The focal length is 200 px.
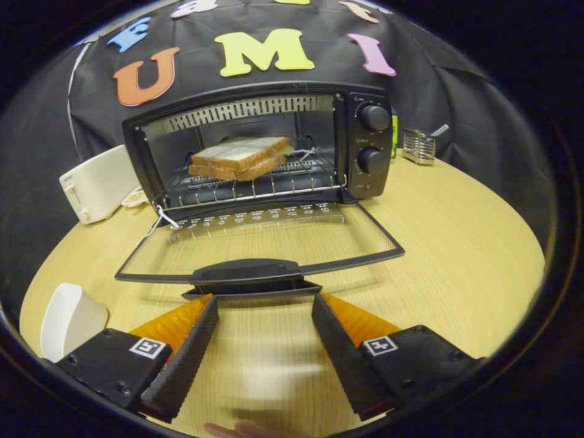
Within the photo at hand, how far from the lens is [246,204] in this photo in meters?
0.258

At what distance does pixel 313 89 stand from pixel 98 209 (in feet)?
1.581

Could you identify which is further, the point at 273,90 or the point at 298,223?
the point at 298,223

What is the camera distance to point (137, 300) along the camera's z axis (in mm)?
136

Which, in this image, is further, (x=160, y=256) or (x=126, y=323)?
(x=160, y=256)

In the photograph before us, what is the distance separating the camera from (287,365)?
0.100 metres

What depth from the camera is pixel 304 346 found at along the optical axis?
4.51 inches

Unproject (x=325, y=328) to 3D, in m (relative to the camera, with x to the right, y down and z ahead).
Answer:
(0.025, 0.082, 0.109)

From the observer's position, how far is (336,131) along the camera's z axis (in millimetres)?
209

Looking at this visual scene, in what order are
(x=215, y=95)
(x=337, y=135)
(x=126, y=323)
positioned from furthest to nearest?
1. (x=337, y=135)
2. (x=215, y=95)
3. (x=126, y=323)

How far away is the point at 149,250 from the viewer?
0.202 m

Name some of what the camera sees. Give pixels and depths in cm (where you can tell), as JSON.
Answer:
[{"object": "toaster oven door", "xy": [260, 241], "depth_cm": 22.7}, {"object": "white toaster", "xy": [99, 182]}, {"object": "small metal holder", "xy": [419, 146], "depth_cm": 41.4}, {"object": "white cup", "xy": [71, 319]}, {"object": "wire rack", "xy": [253, 185]}, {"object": "door handle", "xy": [246, 271]}]

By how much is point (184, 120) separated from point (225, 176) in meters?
0.105

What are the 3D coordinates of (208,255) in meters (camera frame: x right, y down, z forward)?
(-0.093, 0.048, 0.205)

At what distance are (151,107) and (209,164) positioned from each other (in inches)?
25.44

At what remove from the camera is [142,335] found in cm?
6.2

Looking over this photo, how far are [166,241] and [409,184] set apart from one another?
1.464 ft

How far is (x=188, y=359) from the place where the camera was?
61 mm
